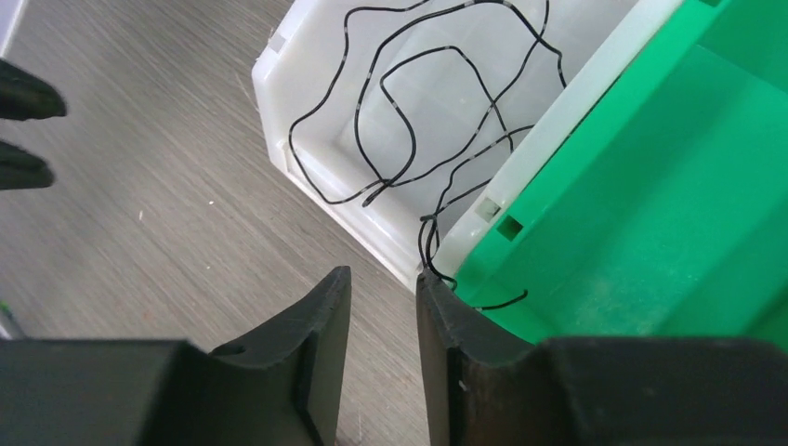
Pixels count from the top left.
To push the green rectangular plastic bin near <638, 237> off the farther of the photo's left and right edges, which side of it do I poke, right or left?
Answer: Right.
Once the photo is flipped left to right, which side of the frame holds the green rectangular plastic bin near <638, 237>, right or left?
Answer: Left.
